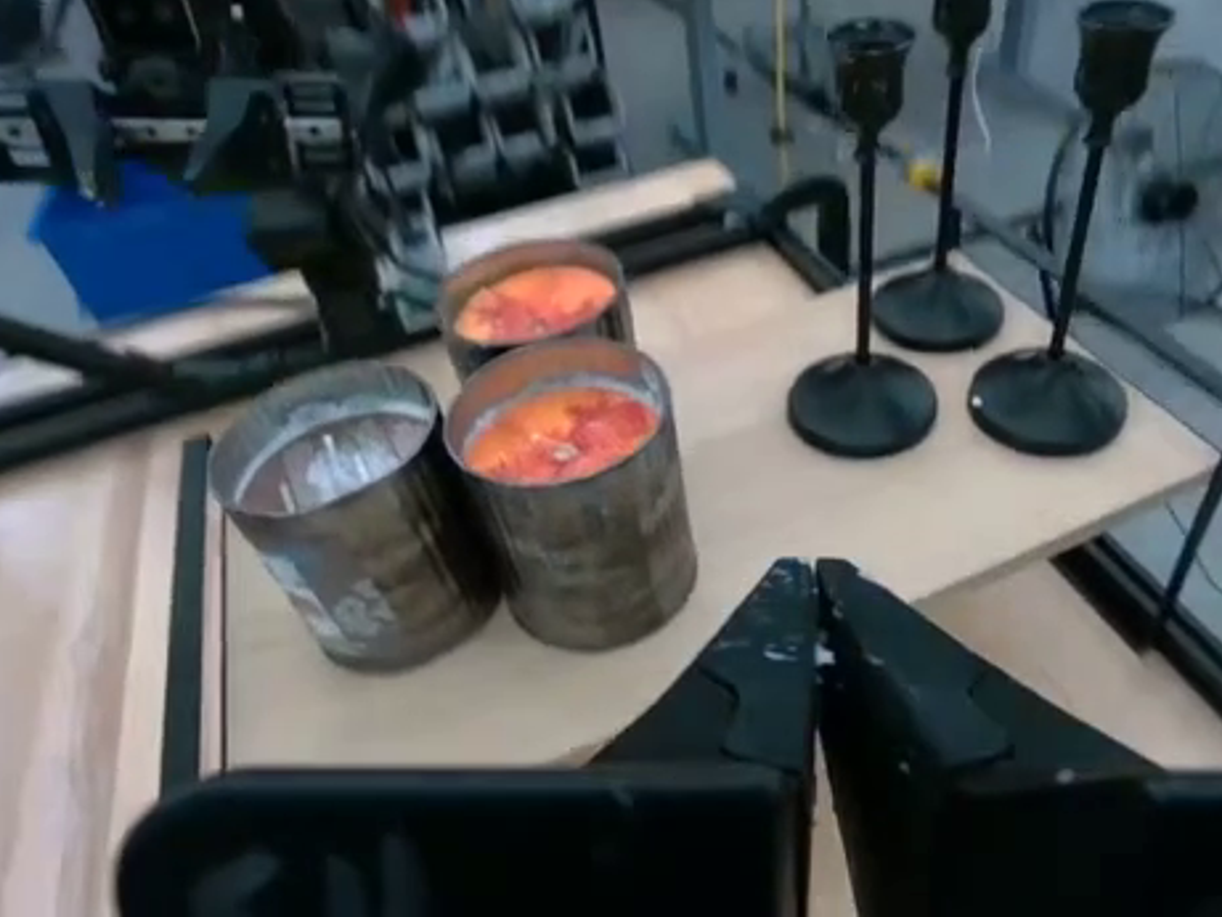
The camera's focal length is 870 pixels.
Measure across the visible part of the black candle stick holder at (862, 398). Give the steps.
Physical size ~ 17.3 cm
Edge pixels: (862, 19), (862, 457)
Size in pixels = 457 - 19 = 438 px
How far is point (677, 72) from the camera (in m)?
3.324
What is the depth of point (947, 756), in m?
0.060
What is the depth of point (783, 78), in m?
3.060
